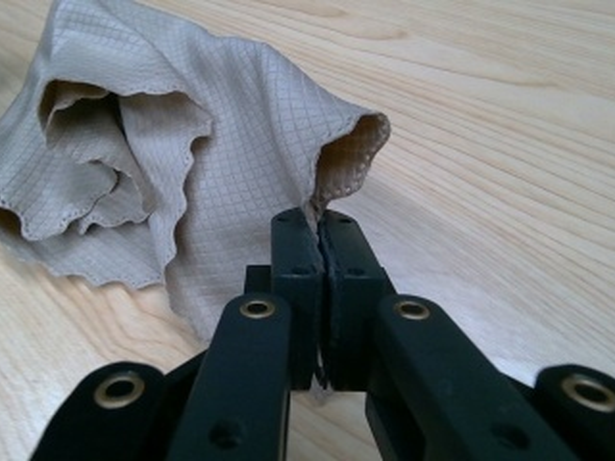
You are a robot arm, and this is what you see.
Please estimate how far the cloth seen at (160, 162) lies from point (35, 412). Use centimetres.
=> 8.0 centimetres
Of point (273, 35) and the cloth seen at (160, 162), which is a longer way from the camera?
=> point (273, 35)
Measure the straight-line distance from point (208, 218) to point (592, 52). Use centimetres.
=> 17.2 centimetres
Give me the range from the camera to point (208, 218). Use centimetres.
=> 10.6 centimetres
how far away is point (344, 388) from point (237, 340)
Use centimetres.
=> 2.7 centimetres
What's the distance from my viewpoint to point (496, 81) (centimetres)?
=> 17.2 centimetres
